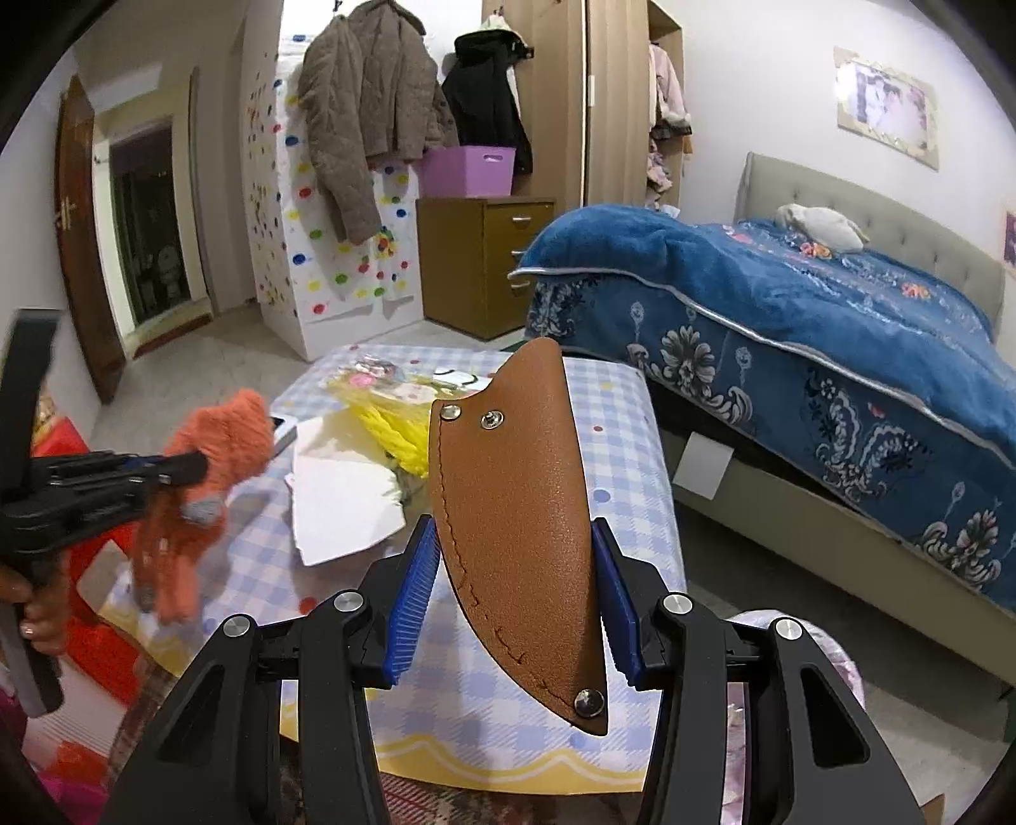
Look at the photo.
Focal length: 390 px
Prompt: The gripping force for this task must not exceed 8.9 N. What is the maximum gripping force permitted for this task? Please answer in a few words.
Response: 8.9 N

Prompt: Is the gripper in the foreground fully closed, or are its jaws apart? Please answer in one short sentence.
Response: The gripper's jaws are apart, so it is open rather than fully closed.

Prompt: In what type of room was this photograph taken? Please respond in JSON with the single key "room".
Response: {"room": "bedroom"}

Prompt: I'm about to grab the brown leather sheath @ [515, 508]. How wide is it? Tell me briefly.
Response: Maybe 43 millimeters.

Prompt: Looking at this photo, what's the depth of the brown leather sheath @ [515, 508]? Tell me briefly.
Response: About 116 millimeters from the camera.

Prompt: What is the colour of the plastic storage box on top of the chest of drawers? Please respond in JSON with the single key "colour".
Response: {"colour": "purple"}

